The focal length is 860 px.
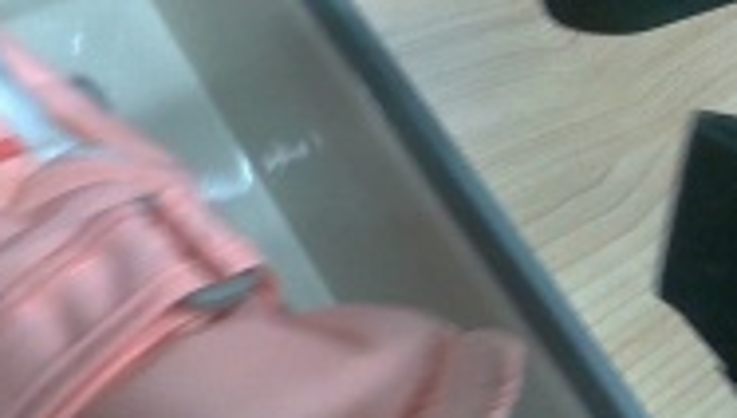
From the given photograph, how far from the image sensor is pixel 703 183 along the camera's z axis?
0.313 ft

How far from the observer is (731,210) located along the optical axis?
0.092 meters

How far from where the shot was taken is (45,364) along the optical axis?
0.111 meters

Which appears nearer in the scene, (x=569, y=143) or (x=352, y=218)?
(x=352, y=218)

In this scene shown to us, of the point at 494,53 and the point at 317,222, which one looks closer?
the point at 317,222

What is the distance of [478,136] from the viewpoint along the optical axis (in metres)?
0.309

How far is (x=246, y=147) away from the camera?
27.4cm

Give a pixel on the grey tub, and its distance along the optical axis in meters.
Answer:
(435, 226), 0.204 meters

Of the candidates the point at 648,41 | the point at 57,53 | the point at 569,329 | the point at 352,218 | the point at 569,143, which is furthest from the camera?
the point at 648,41

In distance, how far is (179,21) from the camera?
0.277m

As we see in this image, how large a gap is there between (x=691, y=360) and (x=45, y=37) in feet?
0.773

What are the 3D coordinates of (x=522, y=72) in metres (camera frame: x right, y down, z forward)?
(0.056, -0.051, 0.326)

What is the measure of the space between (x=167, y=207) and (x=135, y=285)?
1.4 centimetres

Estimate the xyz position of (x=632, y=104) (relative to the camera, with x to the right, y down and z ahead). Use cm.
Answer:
(9.7, -4.0, 33.3)

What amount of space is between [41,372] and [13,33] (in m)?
0.193

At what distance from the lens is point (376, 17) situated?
1.043 ft

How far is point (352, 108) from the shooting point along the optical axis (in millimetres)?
213
